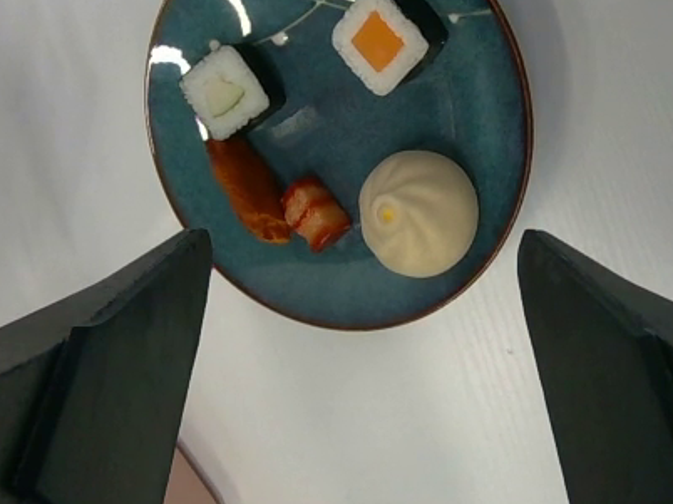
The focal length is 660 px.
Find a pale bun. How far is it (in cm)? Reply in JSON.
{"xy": [417, 211], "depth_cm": 28.6}
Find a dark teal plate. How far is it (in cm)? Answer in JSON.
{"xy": [498, 154], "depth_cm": 29.3}
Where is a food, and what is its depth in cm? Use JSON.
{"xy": [380, 41], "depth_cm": 29.3}
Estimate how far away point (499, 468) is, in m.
0.351
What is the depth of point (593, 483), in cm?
10.3
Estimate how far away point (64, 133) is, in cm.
44.1
